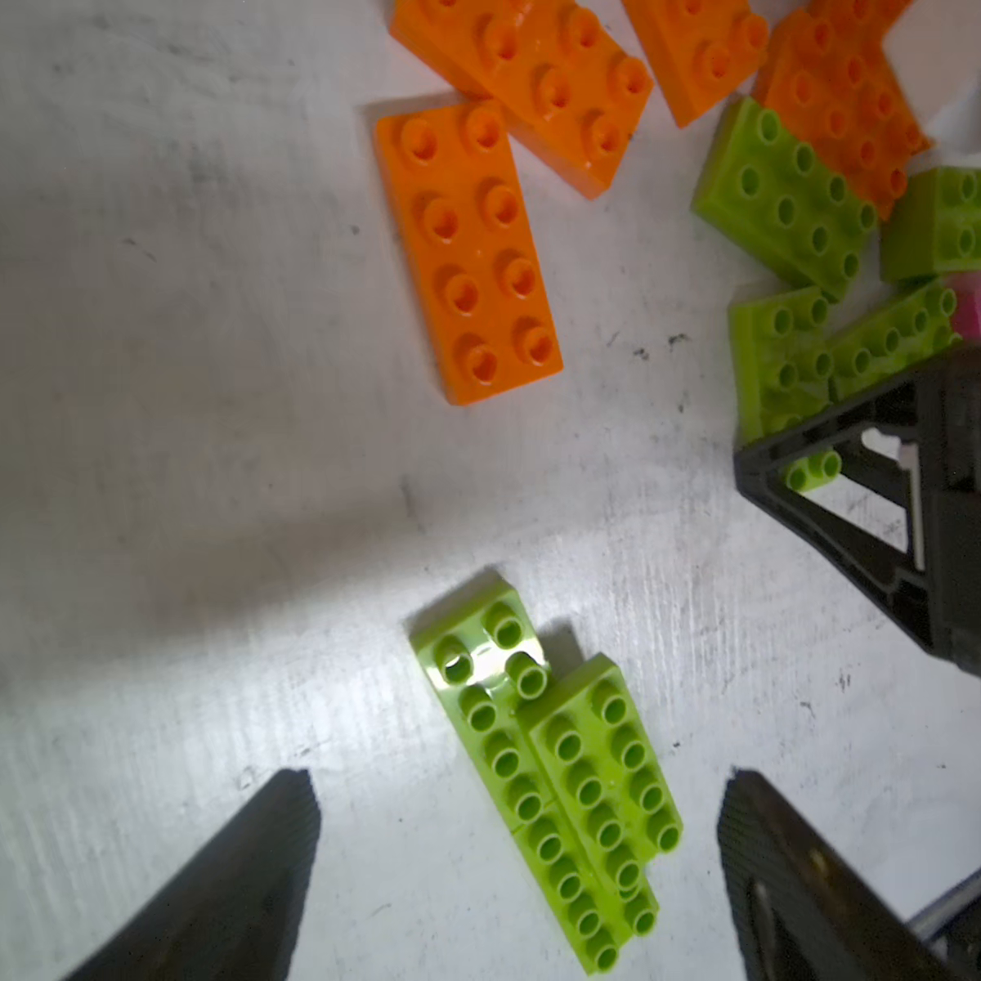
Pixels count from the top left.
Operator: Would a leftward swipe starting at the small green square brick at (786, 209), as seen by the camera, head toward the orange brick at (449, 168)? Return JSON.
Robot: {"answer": "yes"}
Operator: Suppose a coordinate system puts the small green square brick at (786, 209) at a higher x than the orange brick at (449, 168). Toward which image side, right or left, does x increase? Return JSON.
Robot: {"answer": "right"}
